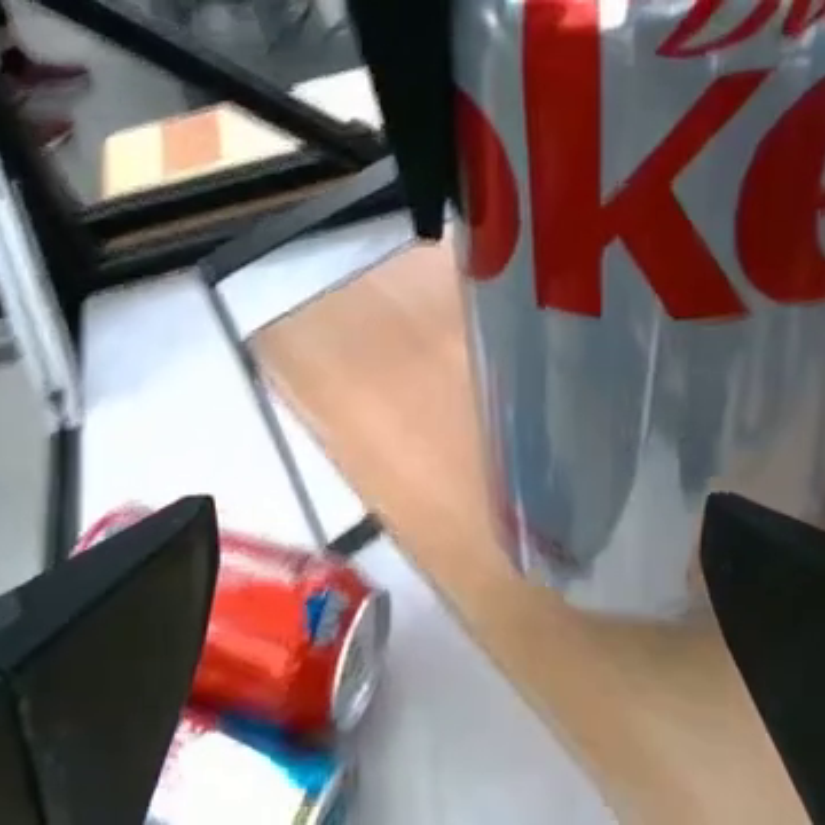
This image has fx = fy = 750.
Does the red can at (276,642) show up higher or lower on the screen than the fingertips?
lower
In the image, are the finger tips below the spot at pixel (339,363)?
yes
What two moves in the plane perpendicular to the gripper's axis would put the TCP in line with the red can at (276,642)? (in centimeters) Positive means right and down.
-5.3, 11.3
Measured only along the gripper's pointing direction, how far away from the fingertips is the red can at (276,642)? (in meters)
0.120
